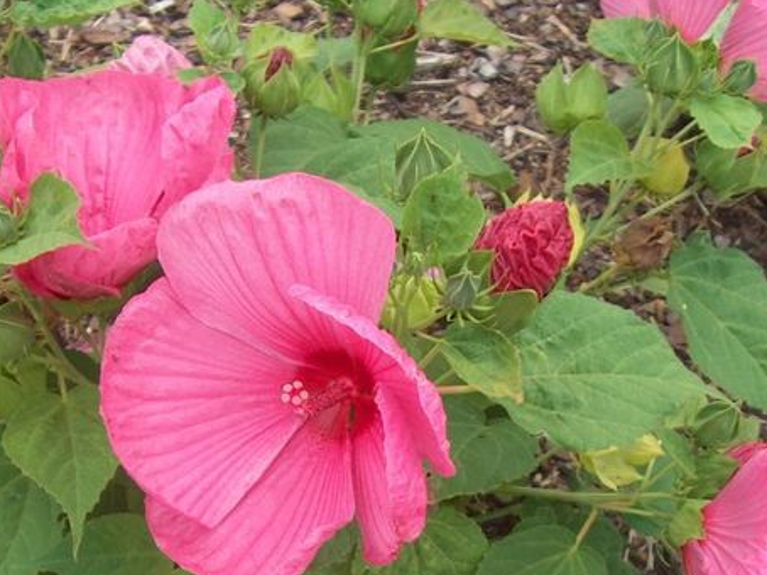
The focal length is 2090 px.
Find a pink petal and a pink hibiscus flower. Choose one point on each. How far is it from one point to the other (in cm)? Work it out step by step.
Pink petal: at (191, 406), depth ≈ 92.4 cm
Pink hibiscus flower: at (271, 384), depth ≈ 93.8 cm
Offset across the image ≈ 3.6 cm
Depth offset = 93.8 - 92.4 = 1.4 cm
Total distance = √(offset across the image² + depth offset²) = √(3.6² + 1.4²) = 3.9 cm
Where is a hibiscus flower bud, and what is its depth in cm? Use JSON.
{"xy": [529, 246], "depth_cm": 91.6}
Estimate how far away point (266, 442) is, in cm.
93.9
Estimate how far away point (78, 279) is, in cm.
92.2
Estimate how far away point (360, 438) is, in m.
0.919
